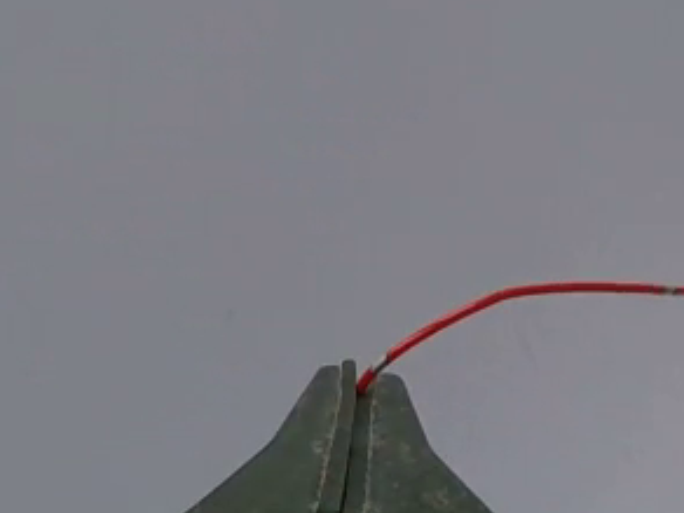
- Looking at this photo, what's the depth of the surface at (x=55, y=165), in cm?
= 49.9
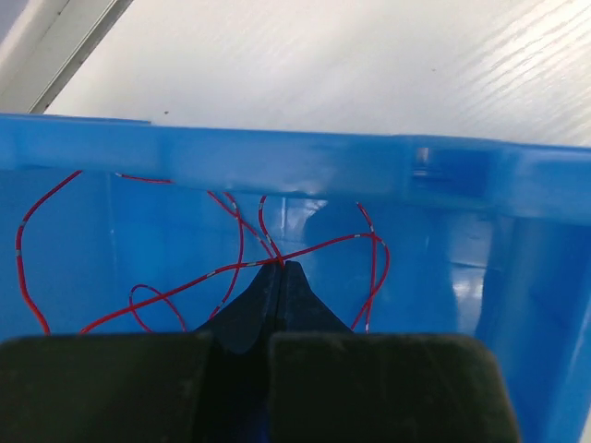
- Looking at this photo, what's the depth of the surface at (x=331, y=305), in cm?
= 18.2
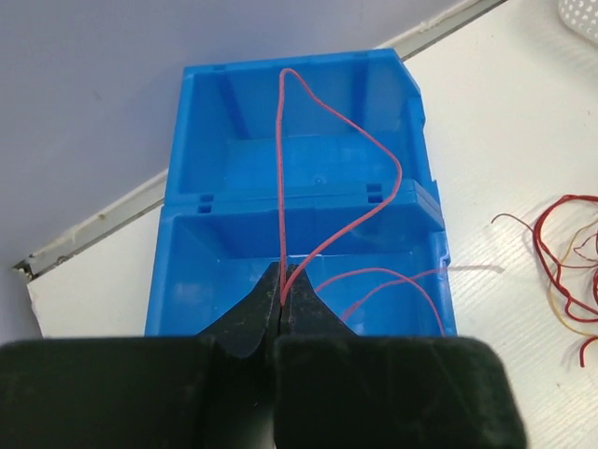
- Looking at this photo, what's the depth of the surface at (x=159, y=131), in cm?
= 40.6
